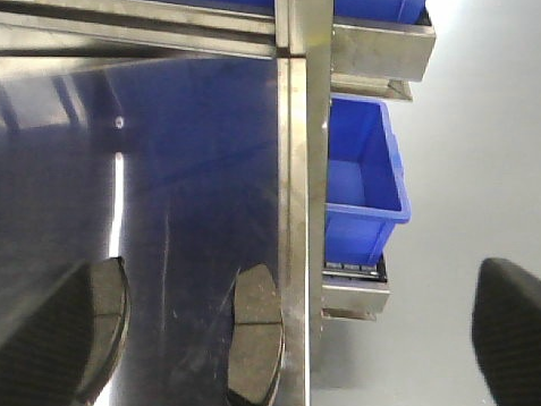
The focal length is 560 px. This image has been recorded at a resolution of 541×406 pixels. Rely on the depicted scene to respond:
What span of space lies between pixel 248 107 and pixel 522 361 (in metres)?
0.478

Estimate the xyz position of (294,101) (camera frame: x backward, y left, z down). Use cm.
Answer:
(-56.4, -2.4, -10.3)

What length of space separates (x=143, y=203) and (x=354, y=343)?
0.985 metres

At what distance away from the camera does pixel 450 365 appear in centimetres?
129.7

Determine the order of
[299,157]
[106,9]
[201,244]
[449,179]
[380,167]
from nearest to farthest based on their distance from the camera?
[201,244]
[299,157]
[106,9]
[380,167]
[449,179]

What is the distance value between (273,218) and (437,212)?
1.264 metres

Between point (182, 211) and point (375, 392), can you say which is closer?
point (182, 211)

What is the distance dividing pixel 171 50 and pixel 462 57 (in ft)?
5.945

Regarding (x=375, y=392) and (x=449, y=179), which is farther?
(x=449, y=179)

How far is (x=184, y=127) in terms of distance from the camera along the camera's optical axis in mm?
540

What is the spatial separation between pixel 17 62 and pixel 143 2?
154mm

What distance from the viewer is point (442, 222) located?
5.241ft

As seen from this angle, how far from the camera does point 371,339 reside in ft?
4.434

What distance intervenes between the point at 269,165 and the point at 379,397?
0.913m

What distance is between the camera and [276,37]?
61.8 centimetres

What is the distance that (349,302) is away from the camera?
4.064 ft

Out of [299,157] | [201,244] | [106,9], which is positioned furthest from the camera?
[106,9]

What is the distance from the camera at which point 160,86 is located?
58.8 centimetres

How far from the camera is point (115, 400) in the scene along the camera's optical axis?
0.359m

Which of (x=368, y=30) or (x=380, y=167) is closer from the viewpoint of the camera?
(x=368, y=30)

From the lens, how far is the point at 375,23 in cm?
67.4

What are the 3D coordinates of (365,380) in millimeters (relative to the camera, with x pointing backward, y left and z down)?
(-1286, -213, 394)

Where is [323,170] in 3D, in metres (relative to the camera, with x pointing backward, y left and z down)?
(-0.721, -0.069, -0.041)
